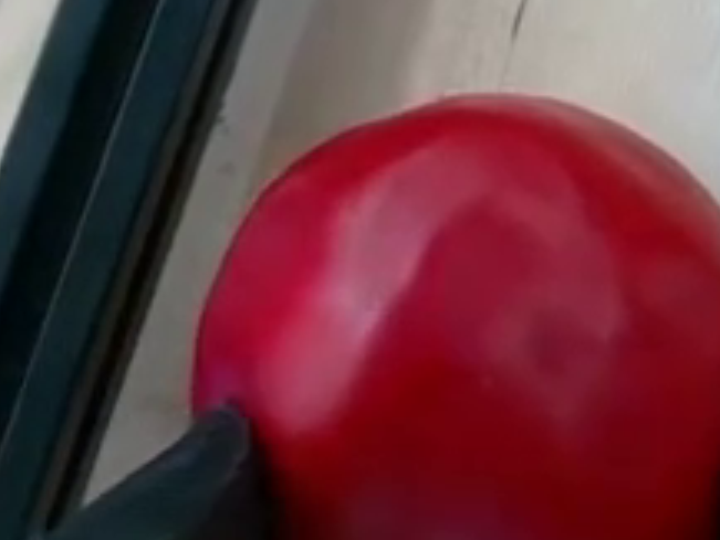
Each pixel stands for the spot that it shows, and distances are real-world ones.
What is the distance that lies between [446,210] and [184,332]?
0.142 feet

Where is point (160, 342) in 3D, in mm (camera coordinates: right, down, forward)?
(-23, 9, 128)

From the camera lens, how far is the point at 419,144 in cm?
10.2

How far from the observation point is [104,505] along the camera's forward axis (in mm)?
82

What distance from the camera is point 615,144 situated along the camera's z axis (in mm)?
104

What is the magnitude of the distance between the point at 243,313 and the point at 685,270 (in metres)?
0.042

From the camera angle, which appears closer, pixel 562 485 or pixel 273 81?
pixel 562 485

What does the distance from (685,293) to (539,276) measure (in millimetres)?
14

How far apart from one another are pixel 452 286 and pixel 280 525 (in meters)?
0.028

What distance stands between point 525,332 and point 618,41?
45 millimetres

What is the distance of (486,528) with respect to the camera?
0.096 m

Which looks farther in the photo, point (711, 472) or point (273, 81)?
point (273, 81)

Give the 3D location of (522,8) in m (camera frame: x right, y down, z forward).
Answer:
(0.019, -0.030, 0.124)

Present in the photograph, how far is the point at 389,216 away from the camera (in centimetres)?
9.9

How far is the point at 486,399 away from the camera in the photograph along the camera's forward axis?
95 mm

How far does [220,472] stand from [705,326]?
46 mm

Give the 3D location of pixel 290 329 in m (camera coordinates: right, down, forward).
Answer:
(-0.006, 0.006, 0.100)

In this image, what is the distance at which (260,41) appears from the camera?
0.416 ft

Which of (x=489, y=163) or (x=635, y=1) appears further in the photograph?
(x=635, y=1)

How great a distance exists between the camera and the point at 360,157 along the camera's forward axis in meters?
0.103

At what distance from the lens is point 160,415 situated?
128 millimetres
